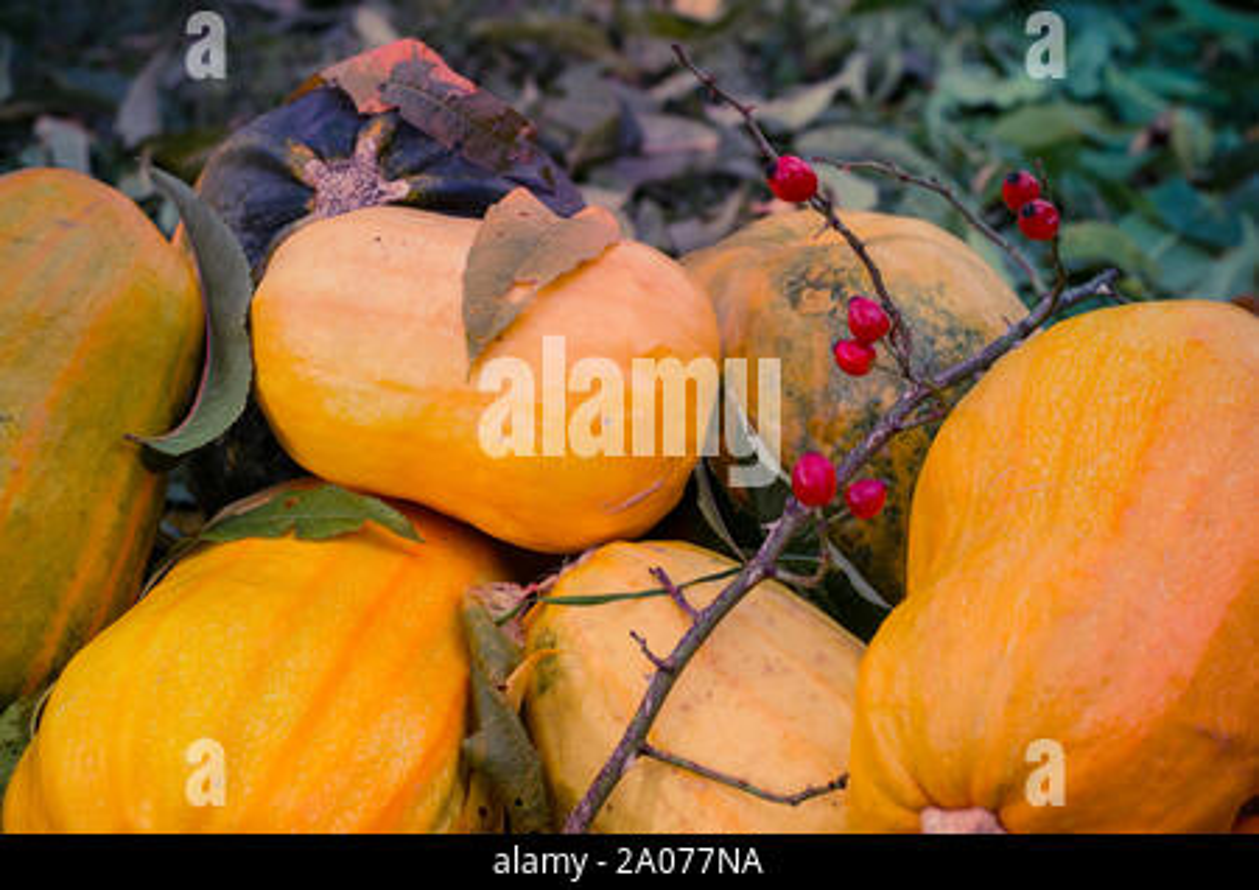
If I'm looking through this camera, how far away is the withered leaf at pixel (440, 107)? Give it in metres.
Estimated at 0.687 metres.

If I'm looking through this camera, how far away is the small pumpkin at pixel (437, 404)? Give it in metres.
Estimated at 0.595 metres.

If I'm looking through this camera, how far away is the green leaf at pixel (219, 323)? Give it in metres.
Estimated at 0.627 metres.

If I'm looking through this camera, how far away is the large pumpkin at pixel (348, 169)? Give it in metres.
Estimated at 0.676 metres.

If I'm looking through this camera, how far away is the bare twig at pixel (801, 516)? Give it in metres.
Estimated at 0.531 metres.

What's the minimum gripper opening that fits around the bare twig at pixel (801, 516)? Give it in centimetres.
14.7 centimetres

